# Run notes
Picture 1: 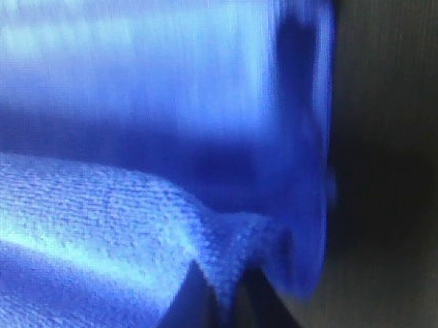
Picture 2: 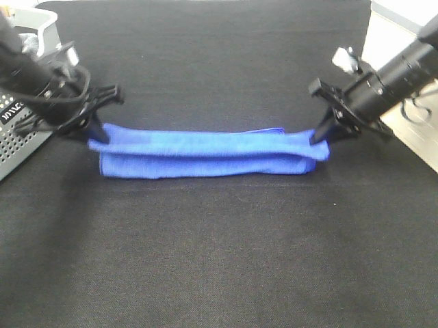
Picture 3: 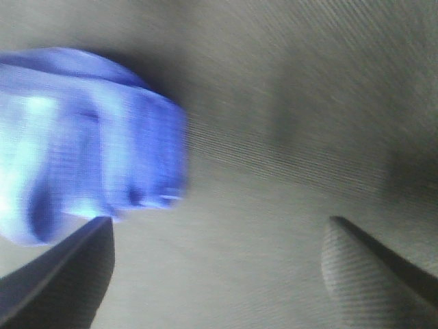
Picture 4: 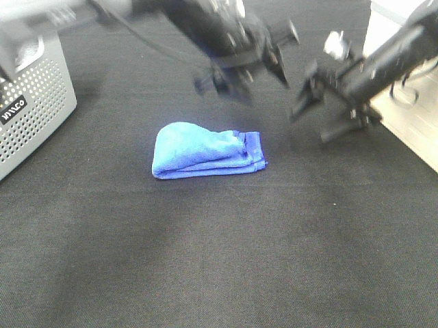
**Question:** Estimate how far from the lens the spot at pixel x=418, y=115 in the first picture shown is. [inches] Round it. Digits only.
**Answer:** 5

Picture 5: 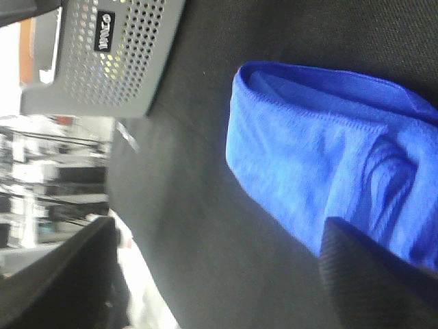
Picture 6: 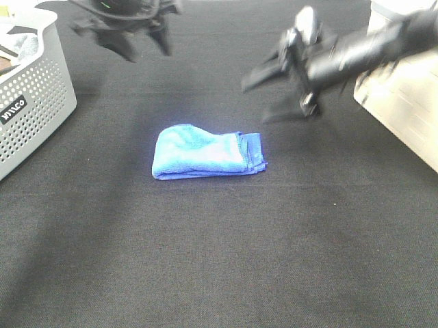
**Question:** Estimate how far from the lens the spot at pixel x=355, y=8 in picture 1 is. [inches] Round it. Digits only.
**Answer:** 5

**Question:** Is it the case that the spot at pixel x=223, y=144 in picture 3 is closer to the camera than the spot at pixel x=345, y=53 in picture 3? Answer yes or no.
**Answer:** no

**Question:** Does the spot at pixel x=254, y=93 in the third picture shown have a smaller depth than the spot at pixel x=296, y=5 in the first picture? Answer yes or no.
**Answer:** no

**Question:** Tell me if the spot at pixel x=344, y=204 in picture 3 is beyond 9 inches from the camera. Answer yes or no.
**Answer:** no

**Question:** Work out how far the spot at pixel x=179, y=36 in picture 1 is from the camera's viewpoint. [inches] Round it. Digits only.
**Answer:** 6

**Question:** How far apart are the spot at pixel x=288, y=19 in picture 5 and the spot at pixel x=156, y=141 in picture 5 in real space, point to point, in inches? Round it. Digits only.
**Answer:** 11

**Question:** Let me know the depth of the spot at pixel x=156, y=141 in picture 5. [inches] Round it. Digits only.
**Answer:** 20

